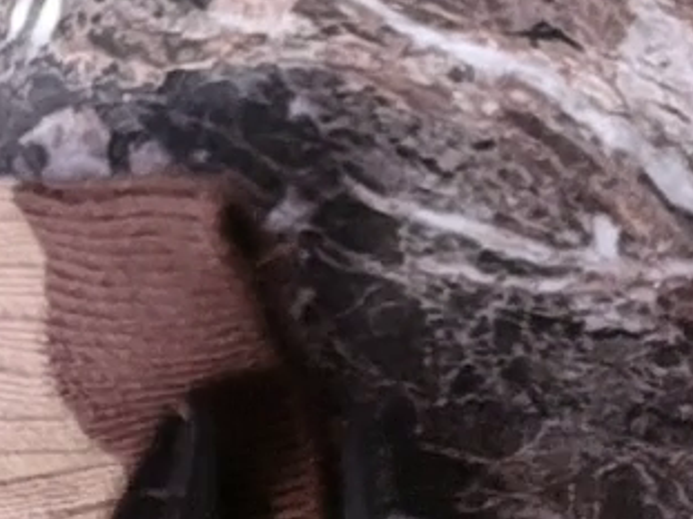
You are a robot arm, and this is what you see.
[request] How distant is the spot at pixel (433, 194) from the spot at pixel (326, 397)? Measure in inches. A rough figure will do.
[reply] 1 in
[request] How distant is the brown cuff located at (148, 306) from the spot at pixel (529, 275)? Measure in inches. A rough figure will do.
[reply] 2 in
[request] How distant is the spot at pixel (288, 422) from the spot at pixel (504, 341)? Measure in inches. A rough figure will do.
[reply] 1 in
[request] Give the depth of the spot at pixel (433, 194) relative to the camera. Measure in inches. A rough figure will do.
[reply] 3 in
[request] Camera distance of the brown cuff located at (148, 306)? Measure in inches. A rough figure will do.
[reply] 4 in
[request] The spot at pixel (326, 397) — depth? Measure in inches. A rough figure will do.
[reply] 4 in
